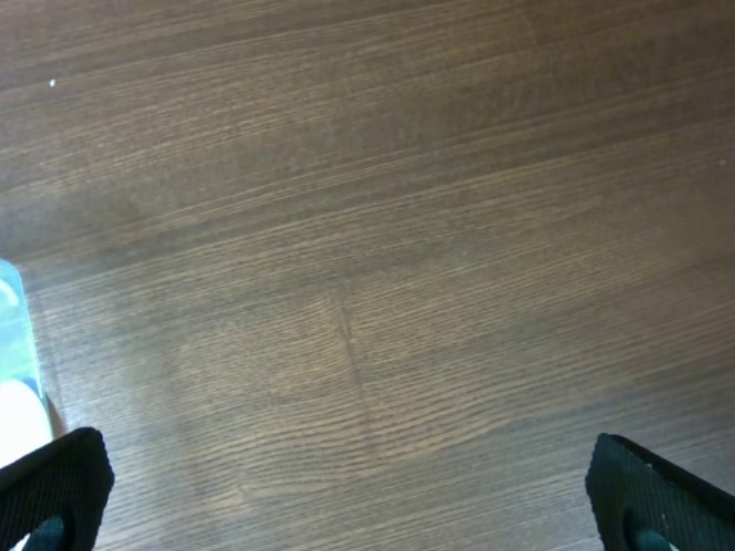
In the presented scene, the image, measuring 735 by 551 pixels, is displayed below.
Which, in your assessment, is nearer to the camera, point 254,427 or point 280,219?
point 254,427

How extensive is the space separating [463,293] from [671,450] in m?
0.14

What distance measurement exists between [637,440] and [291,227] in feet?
0.73

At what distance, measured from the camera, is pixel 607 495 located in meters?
0.09

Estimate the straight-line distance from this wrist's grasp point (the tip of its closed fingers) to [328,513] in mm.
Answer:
189

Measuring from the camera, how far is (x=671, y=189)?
30.2 cm

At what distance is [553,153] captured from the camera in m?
0.30

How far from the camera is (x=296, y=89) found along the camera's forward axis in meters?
0.30

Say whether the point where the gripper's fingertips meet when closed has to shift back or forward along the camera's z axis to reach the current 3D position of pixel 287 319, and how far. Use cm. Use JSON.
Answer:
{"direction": "forward", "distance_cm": 18.3}

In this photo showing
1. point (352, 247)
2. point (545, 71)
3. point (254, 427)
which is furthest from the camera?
point (545, 71)

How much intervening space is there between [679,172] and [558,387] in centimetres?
15.1

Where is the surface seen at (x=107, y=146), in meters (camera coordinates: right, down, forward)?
(-0.157, -0.078, 0.293)

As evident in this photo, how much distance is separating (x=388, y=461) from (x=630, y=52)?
0.954ft

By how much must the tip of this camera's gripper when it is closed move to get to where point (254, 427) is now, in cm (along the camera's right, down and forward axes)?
(-5.7, 4.8, 17.2)

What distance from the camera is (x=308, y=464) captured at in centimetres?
26.4

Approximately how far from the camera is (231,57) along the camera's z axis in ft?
1.01

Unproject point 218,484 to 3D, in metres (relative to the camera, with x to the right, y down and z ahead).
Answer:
(-0.079, 0.111, 0.260)

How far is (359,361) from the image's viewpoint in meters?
0.28

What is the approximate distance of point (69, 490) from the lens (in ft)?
0.26

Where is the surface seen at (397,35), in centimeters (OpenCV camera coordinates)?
(1.9, -15.2, 31.4)

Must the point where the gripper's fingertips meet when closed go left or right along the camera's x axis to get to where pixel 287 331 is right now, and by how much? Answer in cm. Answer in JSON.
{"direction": "left", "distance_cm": 4.1}

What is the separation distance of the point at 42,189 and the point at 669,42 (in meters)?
0.40

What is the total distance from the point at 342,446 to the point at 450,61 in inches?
9.42

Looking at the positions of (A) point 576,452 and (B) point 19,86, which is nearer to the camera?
(A) point 576,452

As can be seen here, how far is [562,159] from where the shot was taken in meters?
0.30

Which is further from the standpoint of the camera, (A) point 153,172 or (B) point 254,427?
(A) point 153,172

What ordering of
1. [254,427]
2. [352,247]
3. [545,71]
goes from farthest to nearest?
1. [545,71]
2. [352,247]
3. [254,427]
